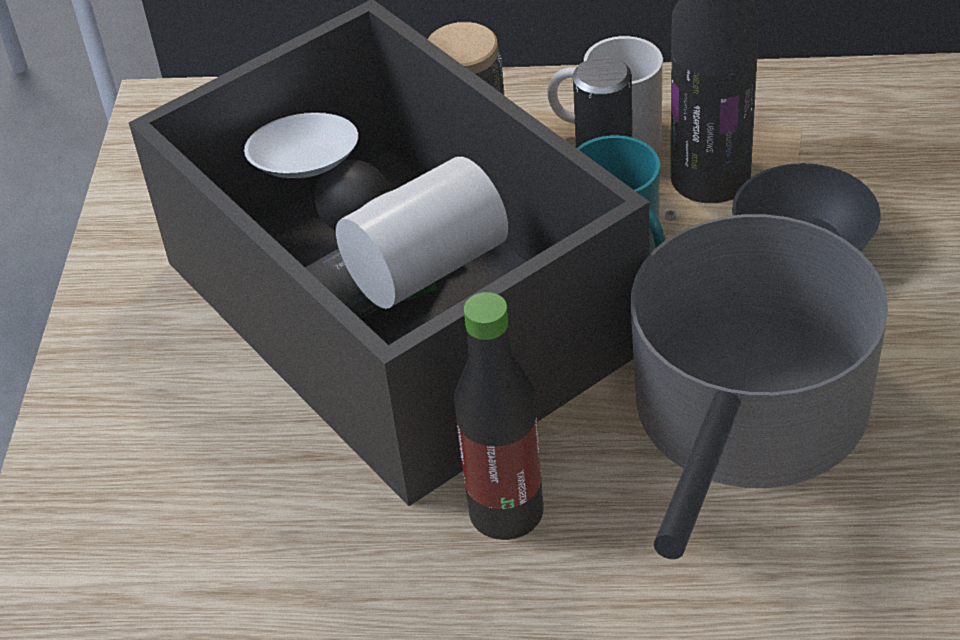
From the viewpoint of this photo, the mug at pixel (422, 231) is 1.31 metres away.
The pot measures 0.19 metres across.
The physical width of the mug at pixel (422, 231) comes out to 0.08 metres.
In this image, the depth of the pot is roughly 1.45 metres.
